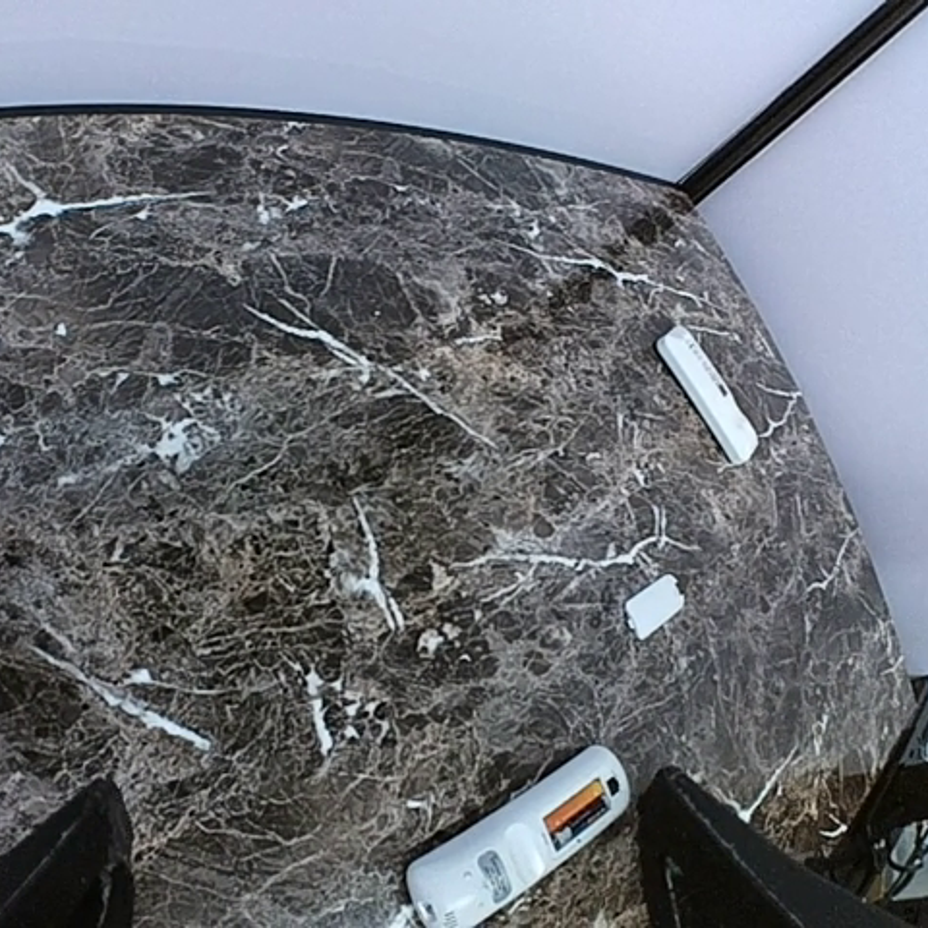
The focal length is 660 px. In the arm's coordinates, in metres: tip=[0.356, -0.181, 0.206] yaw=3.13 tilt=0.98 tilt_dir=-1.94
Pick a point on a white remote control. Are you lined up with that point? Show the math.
White remote control: pixel (463, 880)
Going straight down, the gripper lands at: (172, 787)
Error right in the image ≈ 0.129 m
Error up in the image ≈ -0.043 m
Image right, in the arm's axes = (cos(yaw), sin(yaw)) = (cos(3.13), sin(3.13)) = (-1.000, 0.012)
Image up, in the arm's axes = (-sin(yaw), cos(yaw)) = (-0.012, -1.000)
Move = error right * image right + error up * image up = 0.129 * (-1.000, 0.012) + (-0.043) * (-0.012, -1.000) = (-0.128, 0.045) m
New position = tip + move = (0.356, -0.181) + (-0.128, 0.045) = (0.228, -0.136) m
Length of the move = sqrt((-0.128)^2 + 0.045^2) = 0.136 m
Lined up (within 0.02 m)? 0.136 >= 0.02, so no
